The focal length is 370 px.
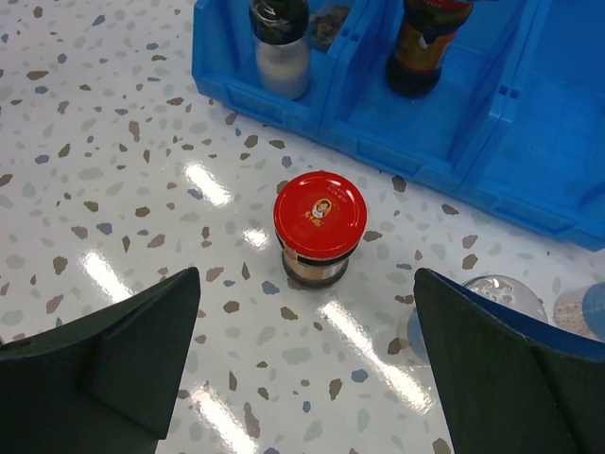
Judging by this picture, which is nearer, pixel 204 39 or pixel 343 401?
pixel 343 401

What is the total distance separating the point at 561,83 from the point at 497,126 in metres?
0.230

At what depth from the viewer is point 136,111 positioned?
1.465ft

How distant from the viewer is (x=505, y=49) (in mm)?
367

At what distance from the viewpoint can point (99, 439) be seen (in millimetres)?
82

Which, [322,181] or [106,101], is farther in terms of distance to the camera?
[106,101]

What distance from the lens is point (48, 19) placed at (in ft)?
1.615

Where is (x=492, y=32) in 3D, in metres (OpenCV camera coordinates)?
(0.221, -0.243, 0.447)

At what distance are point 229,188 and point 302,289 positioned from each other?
5.49 inches

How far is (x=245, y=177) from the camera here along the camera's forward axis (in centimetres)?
41.9

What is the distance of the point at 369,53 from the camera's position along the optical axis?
41.0cm

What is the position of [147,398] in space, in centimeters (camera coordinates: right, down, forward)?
(-4.6, 4.7, 10.4)

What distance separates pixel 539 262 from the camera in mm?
391

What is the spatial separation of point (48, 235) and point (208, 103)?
0.757 feet

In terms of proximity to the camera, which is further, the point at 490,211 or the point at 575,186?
the point at 575,186

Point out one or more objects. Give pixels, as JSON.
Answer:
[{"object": "bin", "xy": [529, 189]}]

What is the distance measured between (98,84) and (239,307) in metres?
0.335

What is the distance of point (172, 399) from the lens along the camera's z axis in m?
0.122
